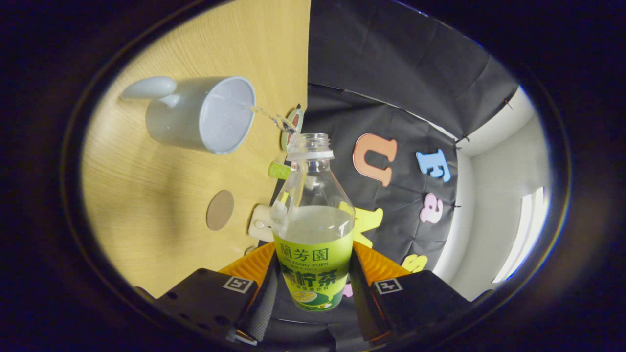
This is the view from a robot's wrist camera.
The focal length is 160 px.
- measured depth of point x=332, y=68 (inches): 26.9
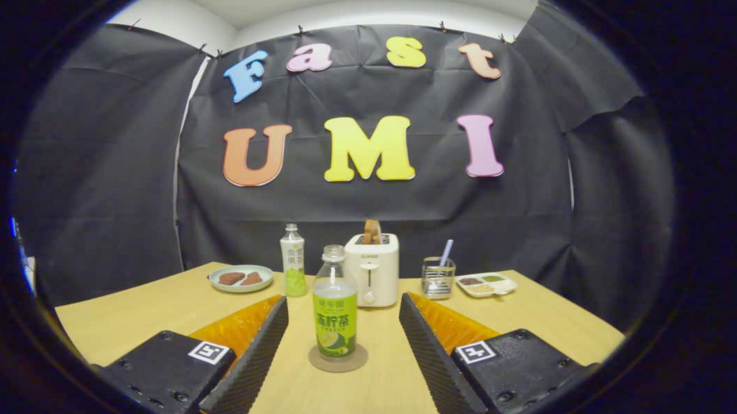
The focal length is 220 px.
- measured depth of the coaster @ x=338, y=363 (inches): 9.7
